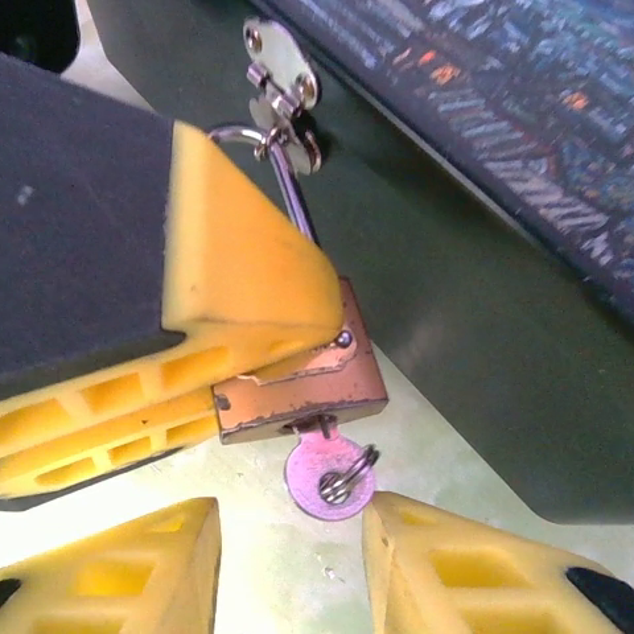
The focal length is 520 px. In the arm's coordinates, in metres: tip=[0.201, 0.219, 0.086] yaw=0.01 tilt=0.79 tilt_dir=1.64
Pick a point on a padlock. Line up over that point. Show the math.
Padlock: at (304, 394)
Going straight down, the gripper lands at: (304, 514)
Gap right in the picture ≈ 0.003 m
Gap up in the picture ≈ 0.020 m
Picture right, in the arm's axes = (cos(yaw), sin(yaw)) = (cos(0.01), sin(0.01)) = (1.000, 0.010)
Picture up, in the arm's axes = (-sin(yaw), cos(yaw)) = (-0.010, 1.000)
Move = gap right × picture right + gap up × picture up = 0.003 × (1.000, 0.010) + 0.020 × (-0.010, 1.000) = (0.003, 0.020) m
Goal = tip + move = (0.201, 0.219) + (0.003, 0.020) = (0.204, 0.239) m
Distance to move = √(0.003² + 0.020²) = 0.02022 m
Lined up to begin with (within 0.02 m)? 0.02022 ≥ 0.02, so no
